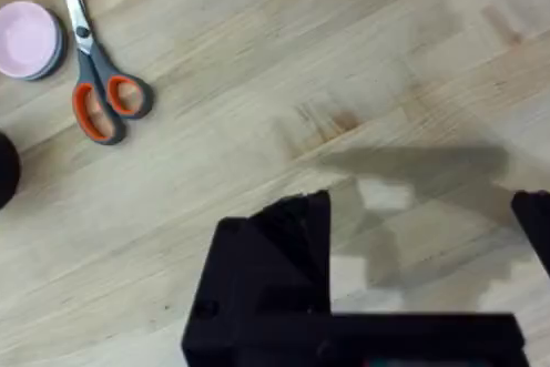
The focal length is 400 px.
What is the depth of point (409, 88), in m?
0.377
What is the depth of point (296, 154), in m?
0.389
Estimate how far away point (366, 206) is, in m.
0.378
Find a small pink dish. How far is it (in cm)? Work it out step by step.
Position in the image: (23, 40)
Edges: (25, 1), (25, 80)
Size in pixels = 80 - 1 = 79 px
Actual size ≈ 8.2 cm
Depth = focal length · actual size / size in pixels = 400 · 8.2 / 79 = 41.5 cm
